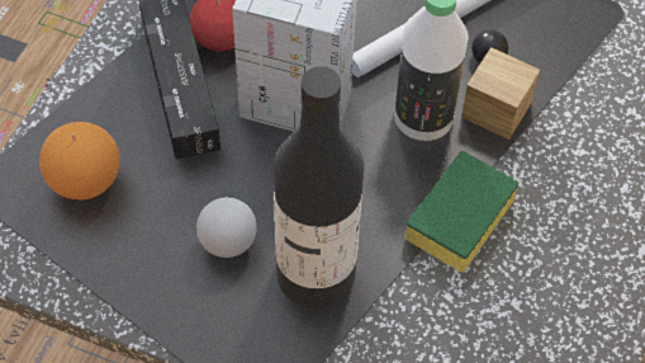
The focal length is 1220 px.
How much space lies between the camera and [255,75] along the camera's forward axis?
1206 millimetres

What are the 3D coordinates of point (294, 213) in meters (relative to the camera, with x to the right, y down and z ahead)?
(-0.023, 0.027, 1.025)

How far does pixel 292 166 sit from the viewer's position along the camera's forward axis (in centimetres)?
99.3

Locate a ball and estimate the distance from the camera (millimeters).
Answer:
(226,227), 1142 millimeters

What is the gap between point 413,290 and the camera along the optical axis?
3.848 feet

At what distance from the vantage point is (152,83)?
1298 mm

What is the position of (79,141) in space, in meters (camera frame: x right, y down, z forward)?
(-0.230, -0.038, 1.171)

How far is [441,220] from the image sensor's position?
117.4 cm

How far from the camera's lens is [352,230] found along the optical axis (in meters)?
1.067

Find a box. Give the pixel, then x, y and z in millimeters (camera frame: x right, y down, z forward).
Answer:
(179, 74), at (-146, -110, 1256)

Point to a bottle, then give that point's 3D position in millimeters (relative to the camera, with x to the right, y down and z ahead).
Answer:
(317, 198), at (-4, 14, 998)

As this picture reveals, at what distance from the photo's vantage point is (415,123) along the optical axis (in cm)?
124.3

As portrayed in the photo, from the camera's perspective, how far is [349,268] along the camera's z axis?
1122mm
